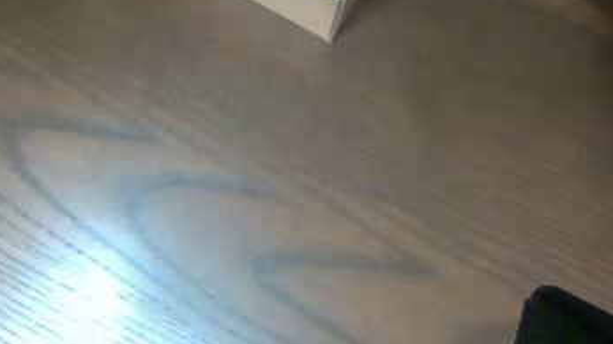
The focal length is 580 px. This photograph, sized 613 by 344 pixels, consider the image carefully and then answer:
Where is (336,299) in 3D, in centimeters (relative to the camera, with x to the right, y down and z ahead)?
(1.8, 7.9, 37.3)

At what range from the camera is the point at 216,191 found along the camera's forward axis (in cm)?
37.0

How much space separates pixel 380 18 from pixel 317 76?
0.184ft

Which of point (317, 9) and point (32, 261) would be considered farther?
point (32, 261)

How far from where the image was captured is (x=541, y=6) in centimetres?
37.7

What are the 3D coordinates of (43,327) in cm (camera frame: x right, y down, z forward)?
(-17.2, 10.2, 36.7)

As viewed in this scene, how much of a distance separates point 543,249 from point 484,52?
0.128m

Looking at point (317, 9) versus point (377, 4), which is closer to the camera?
point (317, 9)

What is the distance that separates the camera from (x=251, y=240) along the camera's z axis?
371 mm

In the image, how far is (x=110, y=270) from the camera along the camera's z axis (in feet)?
1.208

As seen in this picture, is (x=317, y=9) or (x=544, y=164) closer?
(x=317, y=9)

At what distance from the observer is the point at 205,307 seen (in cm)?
37.0

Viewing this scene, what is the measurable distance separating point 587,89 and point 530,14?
5.8 centimetres

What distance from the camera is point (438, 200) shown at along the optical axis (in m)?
0.375

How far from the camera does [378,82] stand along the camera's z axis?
37.3 centimetres

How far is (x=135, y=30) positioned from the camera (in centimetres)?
36.7

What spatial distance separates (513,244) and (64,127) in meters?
0.297

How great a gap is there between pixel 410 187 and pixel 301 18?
0.417 ft

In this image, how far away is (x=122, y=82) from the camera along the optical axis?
36.7 cm

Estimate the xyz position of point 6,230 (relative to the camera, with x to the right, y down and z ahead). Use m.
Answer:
(-0.200, 0.039, 0.366)

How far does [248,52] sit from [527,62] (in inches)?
7.01
